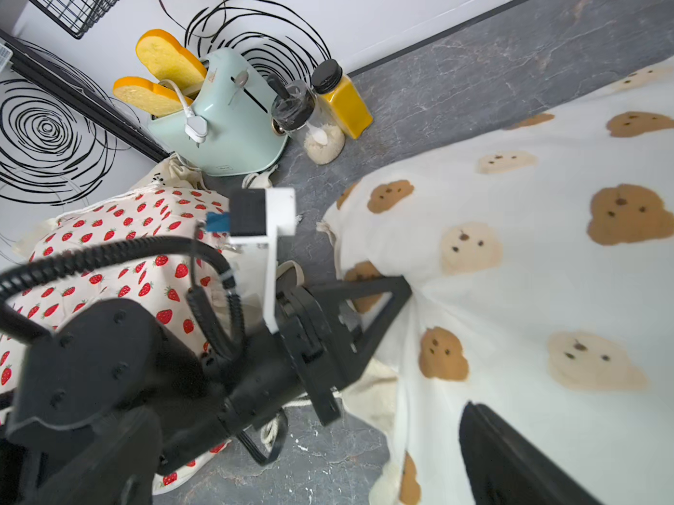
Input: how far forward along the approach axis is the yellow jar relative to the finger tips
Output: Approximately 16.2 inches
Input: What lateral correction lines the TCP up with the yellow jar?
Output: Right 1.1 inches
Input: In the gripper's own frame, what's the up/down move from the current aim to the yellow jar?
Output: Up 2.5 inches
